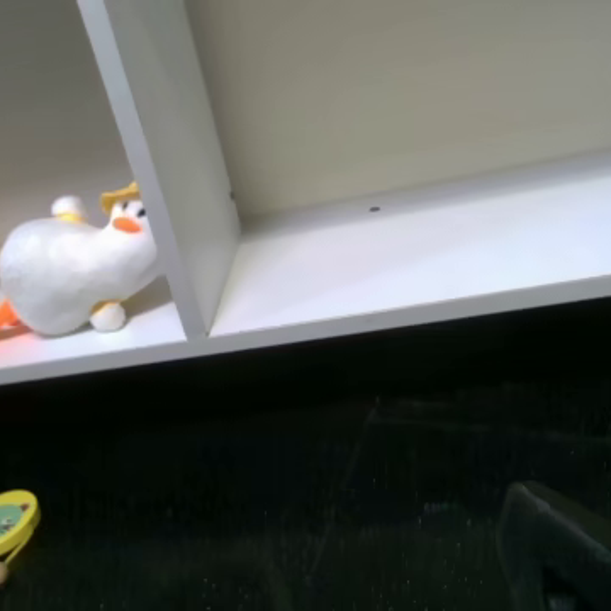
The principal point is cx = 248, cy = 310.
Estimate the position of the white goose plush with respect to the gripper's fingertips: three numbers x, y, z in inches, camera axes x forward, y left, z up. -> 9.5, 4.2, 2.3
